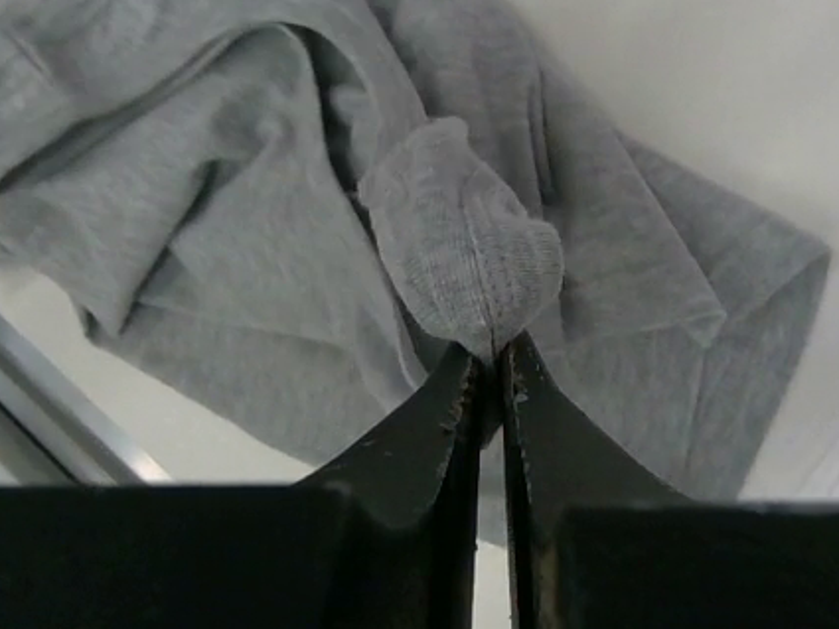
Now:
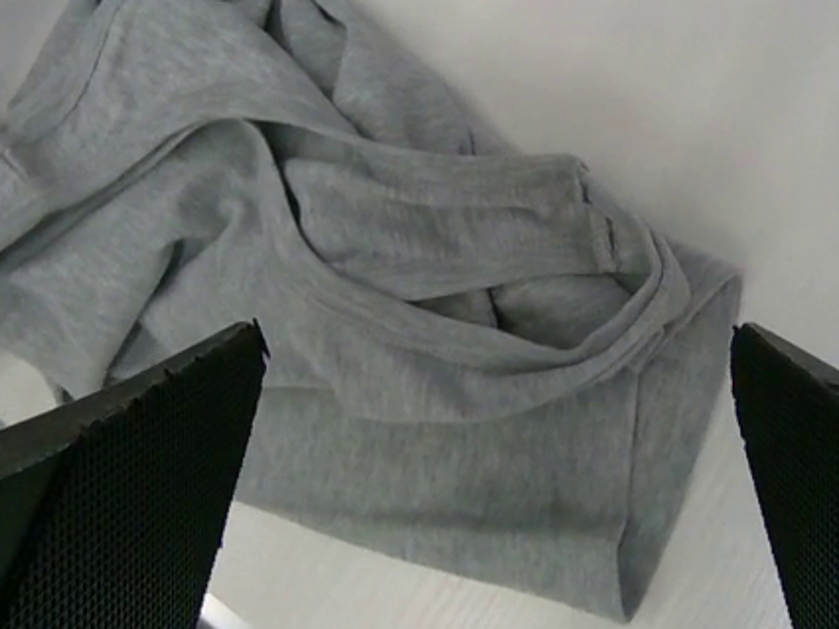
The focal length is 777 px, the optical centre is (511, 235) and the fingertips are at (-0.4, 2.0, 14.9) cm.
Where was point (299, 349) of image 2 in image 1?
[322, 296]
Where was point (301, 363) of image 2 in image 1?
[323, 313]
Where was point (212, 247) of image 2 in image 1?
[247, 170]
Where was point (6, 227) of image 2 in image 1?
[31, 134]
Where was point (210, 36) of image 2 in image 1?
out of view
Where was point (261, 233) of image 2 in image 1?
[296, 158]
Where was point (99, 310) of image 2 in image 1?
[126, 232]
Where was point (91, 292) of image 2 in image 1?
[118, 212]
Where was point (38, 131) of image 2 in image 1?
[65, 29]
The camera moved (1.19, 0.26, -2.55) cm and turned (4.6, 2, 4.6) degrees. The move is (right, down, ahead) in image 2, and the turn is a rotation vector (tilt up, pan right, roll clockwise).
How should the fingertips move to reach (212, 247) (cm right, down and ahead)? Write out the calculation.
In image 1: (247, 170)
Lens distortion: small
Corrected for the turn = (247, 170) rotated by (-4.6, -2, -4.6) degrees = (215, 255)
Parallax in y = 255 - 247 = 8 px, too small to triangulate
Depth by eye: about 27.4 cm
Right of the camera = (x - centre x) * depth / focal length = (212 - 511) * 27.4 / 777 = -10.5 cm
Down from the camera = (y - centre y) * depth / focal length = (247 - 235) * 27.4 / 777 = 0.4 cm
From the fingertips = (right, down, depth) - fingertips = (-10.5, 0.4, 27.4) - (-0.4, 2.0, 14.9) = (-10.1, -1.6, 12.5) cm
Between the fingers? no
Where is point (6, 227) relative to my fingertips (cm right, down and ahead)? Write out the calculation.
In image 1: (31, 134)
Lens distortion: small
Corrected for the turn = (31, 134) rotated by (-4.6, -2, -4.6) degrees = (-9, 236)
Parallax in x = -9 - 6 = -15 px
Pixels from centre = -9 - 511 = -520 px
Depth = (focal length * move right - pixels from centre * move ahead) / parallax = (777 * 1.19 - (-520) * (-2.55)) / (-15) = (924.63 - 1326) / (-15) = -401.37 / (-15) = 26.8 cm
Right of the camera: about -17.7 cm
Down from the camera: about -0.3 cm
From the fingertips = (right, down, depth) - fingertips = (-17.7, -0.3, 26.8) - (-0.4, 2.0, 14.9) = (-17.3, -2.3, 11.9) cm
Between the fingers? no
